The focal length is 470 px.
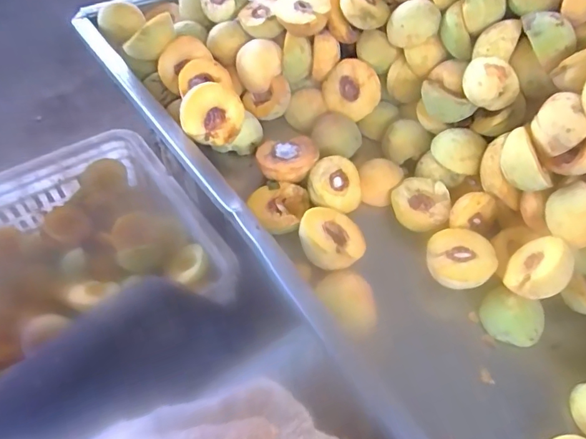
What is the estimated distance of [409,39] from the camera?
53.4 cm

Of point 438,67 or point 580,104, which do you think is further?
point 438,67

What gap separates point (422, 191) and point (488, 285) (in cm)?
12.7

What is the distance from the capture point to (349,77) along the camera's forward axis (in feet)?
1.961

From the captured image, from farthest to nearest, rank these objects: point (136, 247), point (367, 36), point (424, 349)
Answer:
1. point (136, 247)
2. point (367, 36)
3. point (424, 349)

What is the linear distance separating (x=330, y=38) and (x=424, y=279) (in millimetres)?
324

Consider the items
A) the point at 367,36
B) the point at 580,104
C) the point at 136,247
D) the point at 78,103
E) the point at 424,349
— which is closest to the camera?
the point at 580,104

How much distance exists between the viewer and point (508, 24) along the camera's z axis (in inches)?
18.83

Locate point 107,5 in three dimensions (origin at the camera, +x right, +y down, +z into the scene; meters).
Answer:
(-0.256, -0.297, 0.665)

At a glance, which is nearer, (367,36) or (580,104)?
(580,104)

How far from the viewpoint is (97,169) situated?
2.597 feet

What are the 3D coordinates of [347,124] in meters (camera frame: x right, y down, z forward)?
(0.069, -0.120, 0.584)

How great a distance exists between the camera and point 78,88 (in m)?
1.270

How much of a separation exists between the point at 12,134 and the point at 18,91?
0.452ft

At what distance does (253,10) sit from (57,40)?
1.026 metres

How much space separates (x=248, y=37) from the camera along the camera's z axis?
606mm

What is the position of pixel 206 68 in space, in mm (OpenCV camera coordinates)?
(-104, -184, 577)

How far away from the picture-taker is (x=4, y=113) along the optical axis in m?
1.227

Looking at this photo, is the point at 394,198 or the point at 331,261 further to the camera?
the point at 394,198

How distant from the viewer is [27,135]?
1.201 metres

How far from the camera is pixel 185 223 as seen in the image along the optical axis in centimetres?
71.6

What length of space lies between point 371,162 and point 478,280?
189 millimetres

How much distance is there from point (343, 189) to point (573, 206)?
232 mm
